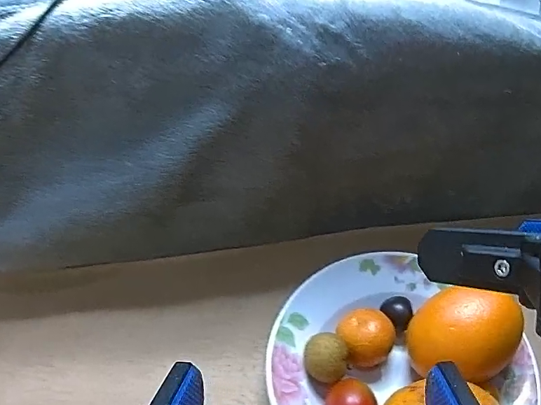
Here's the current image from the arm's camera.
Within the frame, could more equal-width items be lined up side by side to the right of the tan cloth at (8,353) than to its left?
Yes

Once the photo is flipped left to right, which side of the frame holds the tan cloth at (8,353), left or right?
Right

